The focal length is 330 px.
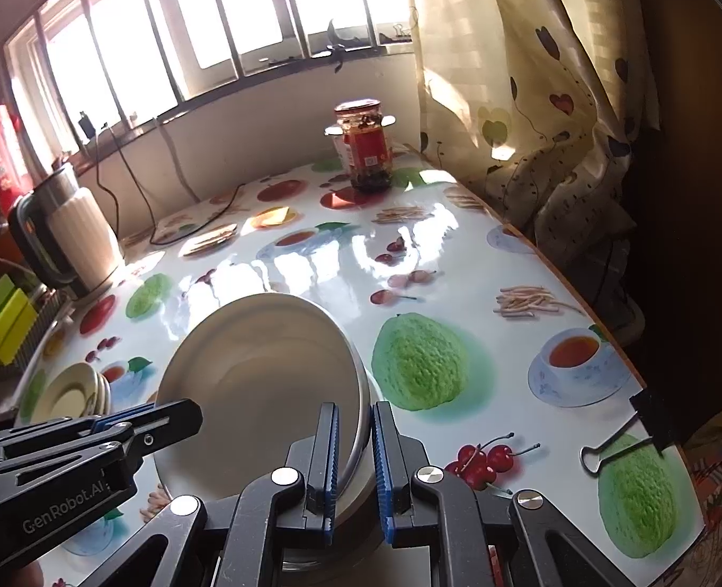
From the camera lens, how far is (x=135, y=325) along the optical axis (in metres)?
0.343

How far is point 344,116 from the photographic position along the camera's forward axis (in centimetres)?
39.7

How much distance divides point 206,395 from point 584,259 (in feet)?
2.227

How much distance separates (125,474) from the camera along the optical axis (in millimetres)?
69

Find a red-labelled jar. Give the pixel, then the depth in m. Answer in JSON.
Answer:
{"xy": [367, 147], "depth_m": 0.423}

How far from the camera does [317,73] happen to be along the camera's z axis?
54.9 centimetres

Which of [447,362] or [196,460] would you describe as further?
[447,362]

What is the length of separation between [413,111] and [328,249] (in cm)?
45.9

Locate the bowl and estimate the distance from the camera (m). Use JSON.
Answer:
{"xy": [266, 380], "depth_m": 0.156}

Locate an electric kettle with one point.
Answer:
(70, 232)

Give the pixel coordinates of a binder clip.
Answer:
(652, 419)

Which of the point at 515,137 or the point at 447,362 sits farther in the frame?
the point at 515,137

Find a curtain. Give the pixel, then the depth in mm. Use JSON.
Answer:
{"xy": [536, 99], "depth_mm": 463}

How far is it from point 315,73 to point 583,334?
640 mm

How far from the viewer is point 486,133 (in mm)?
484

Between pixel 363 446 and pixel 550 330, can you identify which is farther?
pixel 550 330

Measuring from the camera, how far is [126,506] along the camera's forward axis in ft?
0.560

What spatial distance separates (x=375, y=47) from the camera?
0.536 metres

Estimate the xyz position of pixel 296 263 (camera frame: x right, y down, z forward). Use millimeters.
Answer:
(-72, -35, 364)

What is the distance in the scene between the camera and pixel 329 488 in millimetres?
71

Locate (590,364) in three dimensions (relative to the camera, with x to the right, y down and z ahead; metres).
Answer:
(0.178, 0.049, 0.202)

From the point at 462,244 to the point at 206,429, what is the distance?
29.4 centimetres
